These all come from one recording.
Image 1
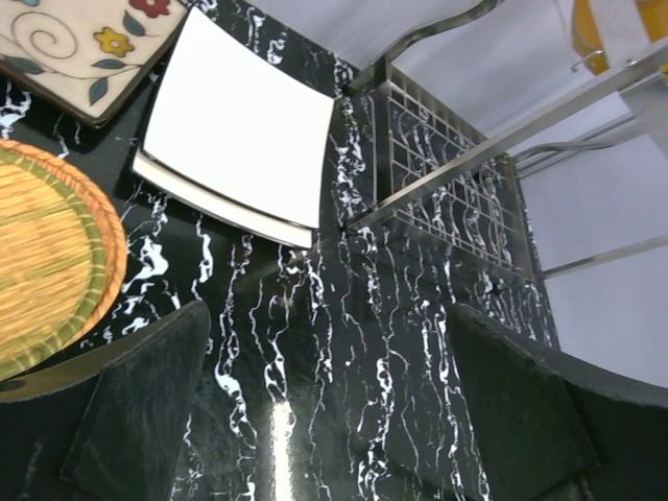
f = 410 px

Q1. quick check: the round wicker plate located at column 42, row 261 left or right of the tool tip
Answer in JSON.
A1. {"answer": "left"}

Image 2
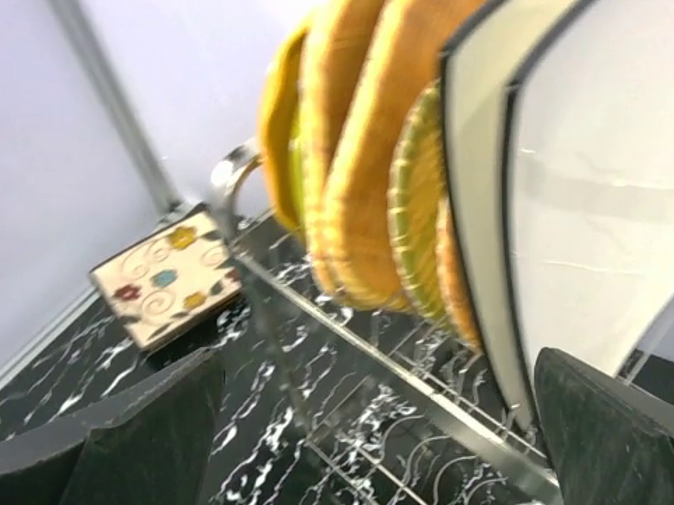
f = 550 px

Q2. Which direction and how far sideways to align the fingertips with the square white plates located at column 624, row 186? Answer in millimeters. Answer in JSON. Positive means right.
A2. {"right_mm": 116}

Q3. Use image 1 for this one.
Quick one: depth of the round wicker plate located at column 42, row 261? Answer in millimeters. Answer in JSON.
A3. {"answer_mm": 311}

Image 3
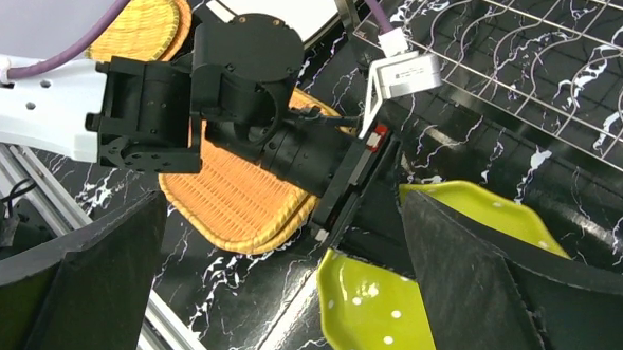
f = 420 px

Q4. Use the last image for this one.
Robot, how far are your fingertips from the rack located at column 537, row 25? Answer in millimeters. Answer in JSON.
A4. {"answer_mm": 450}

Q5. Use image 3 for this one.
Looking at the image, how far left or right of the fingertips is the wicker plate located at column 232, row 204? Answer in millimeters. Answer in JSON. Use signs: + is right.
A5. {"right_mm": -63}

